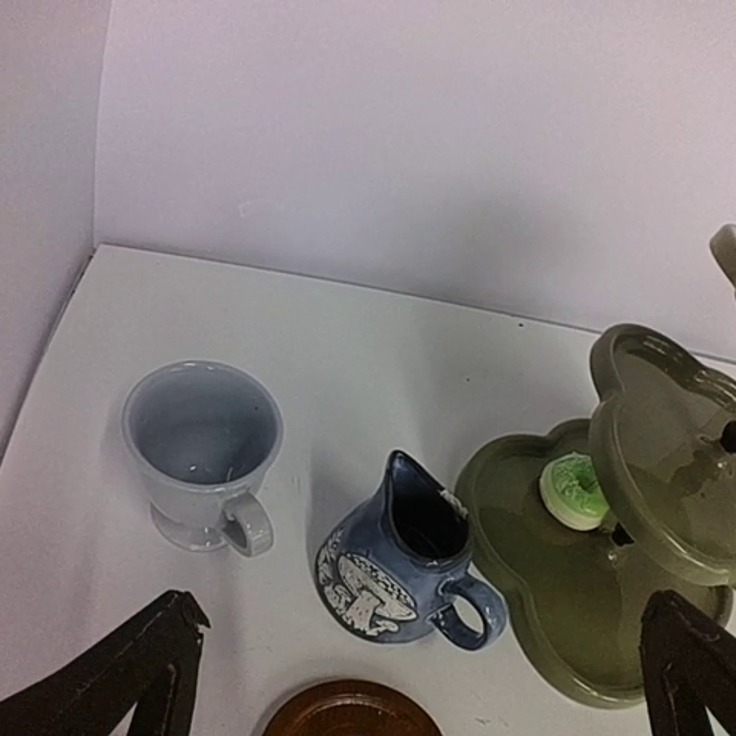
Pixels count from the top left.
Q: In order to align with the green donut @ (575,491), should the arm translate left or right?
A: right
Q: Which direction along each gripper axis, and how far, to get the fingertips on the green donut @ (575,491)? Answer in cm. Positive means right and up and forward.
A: [12.3, -18.2, 25.9]
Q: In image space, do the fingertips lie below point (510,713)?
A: No
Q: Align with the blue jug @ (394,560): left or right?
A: left
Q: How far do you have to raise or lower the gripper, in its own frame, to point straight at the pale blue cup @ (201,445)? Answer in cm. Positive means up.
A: -8.9
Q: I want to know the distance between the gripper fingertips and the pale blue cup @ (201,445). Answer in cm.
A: 24.8
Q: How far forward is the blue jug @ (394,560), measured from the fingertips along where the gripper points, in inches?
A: 5.1
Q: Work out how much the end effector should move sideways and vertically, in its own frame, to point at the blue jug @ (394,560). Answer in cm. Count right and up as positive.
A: [-1.5, -12.0]
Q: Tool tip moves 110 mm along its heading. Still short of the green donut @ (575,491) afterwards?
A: Yes
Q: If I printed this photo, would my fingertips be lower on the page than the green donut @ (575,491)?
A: Yes
